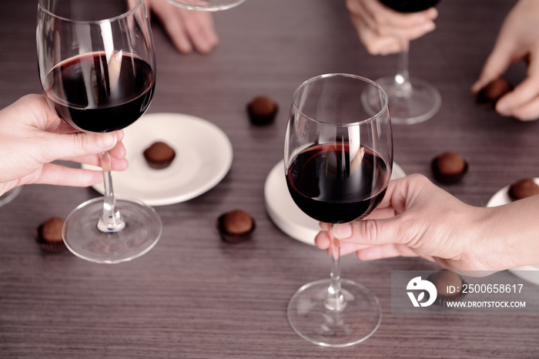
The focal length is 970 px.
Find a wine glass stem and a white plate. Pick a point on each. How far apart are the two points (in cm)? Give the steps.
Wine glass stem: at (109, 201), depth ≈ 78.2 cm
White plate: at (185, 167), depth ≈ 85.4 cm
Gap in the image plane ≈ 6.1 cm
Depth gap = 85.4 − 78.2 = 7.2 cm
Distance = √(gap in the image plane² + depth gap²) = √(6.1² + 7.2²) = 9.4 cm
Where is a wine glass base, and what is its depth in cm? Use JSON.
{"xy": [112, 241], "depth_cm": 78.2}
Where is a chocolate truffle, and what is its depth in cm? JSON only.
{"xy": [493, 92], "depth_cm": 89.7}
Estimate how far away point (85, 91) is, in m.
0.686
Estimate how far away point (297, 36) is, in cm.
101.6
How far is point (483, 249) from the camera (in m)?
0.711
